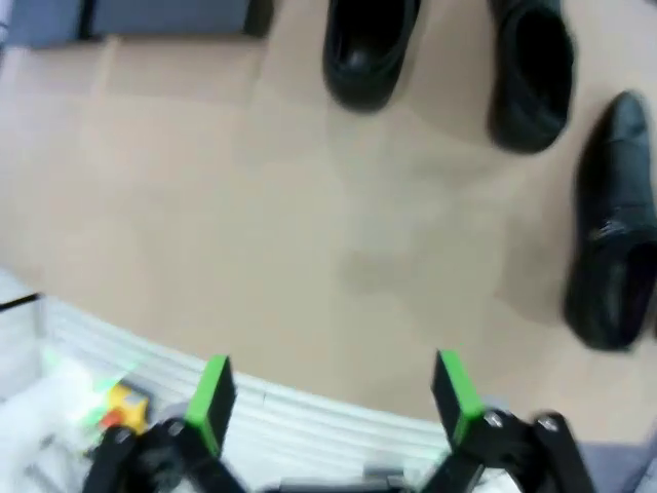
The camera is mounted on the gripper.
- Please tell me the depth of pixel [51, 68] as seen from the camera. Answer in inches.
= 15.8
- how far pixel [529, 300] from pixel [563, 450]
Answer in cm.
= 32.2
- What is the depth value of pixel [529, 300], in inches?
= 14.1
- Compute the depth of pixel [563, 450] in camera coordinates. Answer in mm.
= 75
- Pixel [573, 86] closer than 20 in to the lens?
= Yes
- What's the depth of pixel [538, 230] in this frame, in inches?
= 13.6
